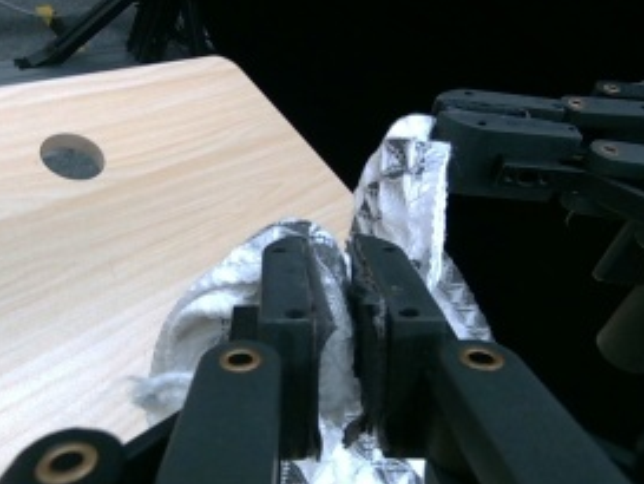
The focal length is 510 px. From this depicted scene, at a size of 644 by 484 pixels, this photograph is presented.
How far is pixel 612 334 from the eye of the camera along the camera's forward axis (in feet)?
0.752

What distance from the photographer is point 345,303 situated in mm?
94

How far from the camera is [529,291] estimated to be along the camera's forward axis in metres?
1.083

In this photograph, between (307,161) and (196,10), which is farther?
(196,10)

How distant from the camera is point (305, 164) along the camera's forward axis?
1.798 feet

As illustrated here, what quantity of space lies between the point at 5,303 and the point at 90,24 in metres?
1.141

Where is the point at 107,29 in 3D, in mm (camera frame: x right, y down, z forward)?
(-630, -622, 1453)

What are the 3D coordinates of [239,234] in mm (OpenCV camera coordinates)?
(-73, -6, 444)

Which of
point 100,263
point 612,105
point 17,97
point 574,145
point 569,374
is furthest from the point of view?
point 569,374

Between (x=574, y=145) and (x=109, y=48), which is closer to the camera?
(x=574, y=145)

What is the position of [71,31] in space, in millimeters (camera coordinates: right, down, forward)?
(-619, -520, 1220)

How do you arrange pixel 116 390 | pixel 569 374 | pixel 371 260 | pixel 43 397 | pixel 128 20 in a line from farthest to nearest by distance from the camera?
pixel 128 20 → pixel 569 374 → pixel 116 390 → pixel 43 397 → pixel 371 260

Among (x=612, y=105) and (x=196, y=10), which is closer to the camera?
(x=612, y=105)

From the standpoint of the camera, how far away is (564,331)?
42.48 inches

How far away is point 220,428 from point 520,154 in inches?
4.99

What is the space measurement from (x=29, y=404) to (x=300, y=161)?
0.351 meters

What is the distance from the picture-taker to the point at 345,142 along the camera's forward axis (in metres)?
1.266

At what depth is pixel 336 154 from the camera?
1.295 meters

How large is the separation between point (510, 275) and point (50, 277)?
94.5cm

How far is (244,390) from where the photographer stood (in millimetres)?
62

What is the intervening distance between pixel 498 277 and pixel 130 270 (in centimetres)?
89.7

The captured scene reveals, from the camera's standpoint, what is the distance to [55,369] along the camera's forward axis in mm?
304

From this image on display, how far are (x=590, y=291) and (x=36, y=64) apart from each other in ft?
4.440
